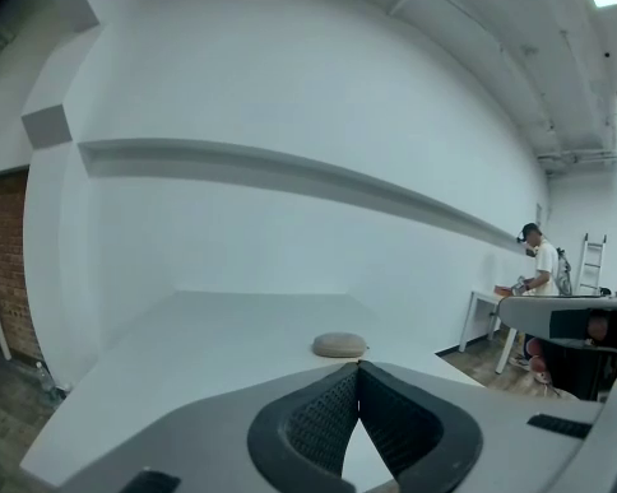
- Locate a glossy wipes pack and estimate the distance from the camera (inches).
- I'd need a view that shows the glossy wipes pack, and this one doesn't.
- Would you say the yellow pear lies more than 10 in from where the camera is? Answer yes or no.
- I don't see the yellow pear anywhere in the frame.
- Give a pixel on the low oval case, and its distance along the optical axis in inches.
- (338,345), 22.2 in
